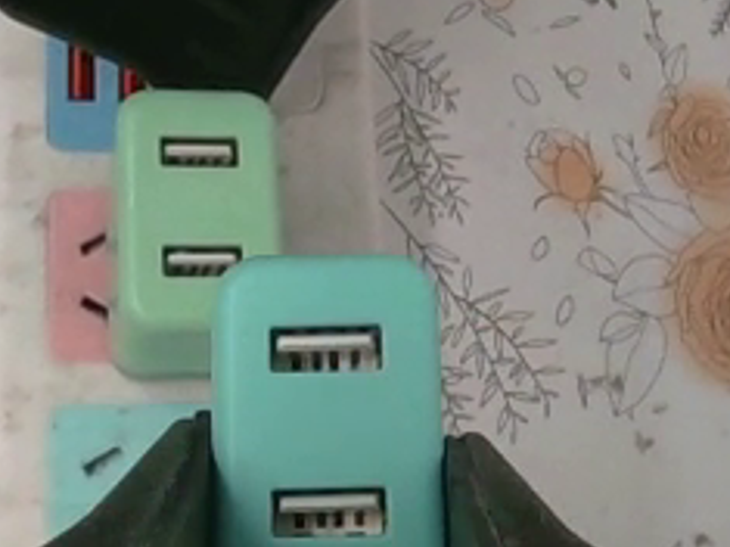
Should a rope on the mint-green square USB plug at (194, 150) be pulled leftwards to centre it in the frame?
no
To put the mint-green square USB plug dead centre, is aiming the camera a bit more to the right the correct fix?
no
